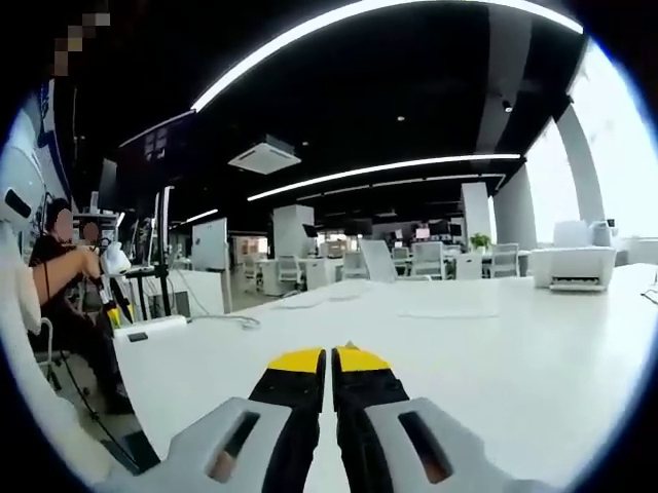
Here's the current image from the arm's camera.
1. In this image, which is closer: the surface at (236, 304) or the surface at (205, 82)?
The surface at (205, 82)
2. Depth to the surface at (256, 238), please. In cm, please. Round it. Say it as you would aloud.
Five hundred nine centimetres
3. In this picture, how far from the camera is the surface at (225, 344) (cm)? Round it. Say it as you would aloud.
Thirty-seven centimetres
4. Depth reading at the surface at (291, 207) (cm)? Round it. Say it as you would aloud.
Four hundred ninety-four centimetres
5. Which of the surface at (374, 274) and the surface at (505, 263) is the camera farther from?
The surface at (505, 263)
